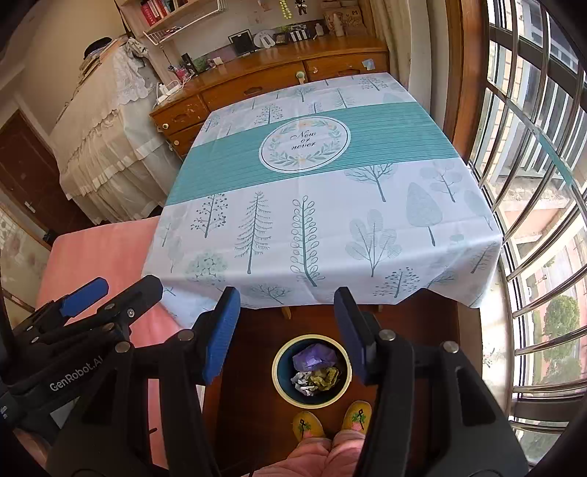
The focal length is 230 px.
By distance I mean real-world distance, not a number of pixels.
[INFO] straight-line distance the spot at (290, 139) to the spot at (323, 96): 225mm.
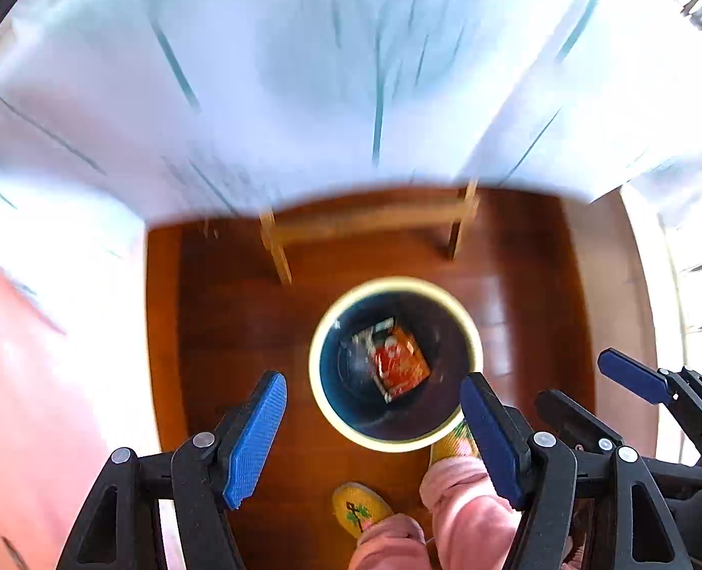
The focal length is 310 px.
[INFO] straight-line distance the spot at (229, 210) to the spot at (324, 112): 99mm.
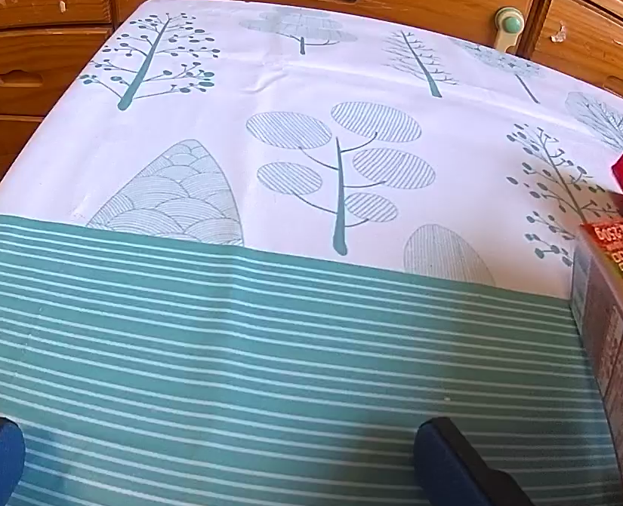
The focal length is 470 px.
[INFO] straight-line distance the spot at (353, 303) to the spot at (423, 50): 227mm.
